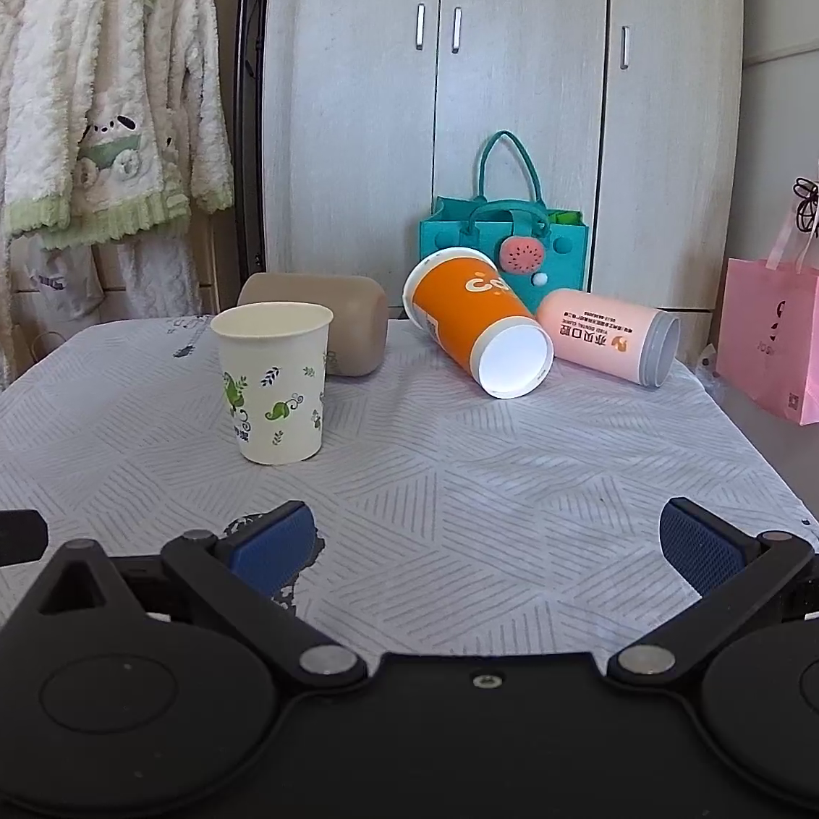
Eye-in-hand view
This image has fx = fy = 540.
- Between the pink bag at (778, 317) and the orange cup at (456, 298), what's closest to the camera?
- The orange cup
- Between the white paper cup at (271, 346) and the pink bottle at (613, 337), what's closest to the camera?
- The white paper cup
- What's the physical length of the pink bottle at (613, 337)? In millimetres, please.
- 117 millimetres
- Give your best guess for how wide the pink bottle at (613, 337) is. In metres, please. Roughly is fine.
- 0.06 metres
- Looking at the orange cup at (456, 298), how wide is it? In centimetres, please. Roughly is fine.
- 7 centimetres
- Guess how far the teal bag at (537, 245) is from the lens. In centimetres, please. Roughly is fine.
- 89 centimetres
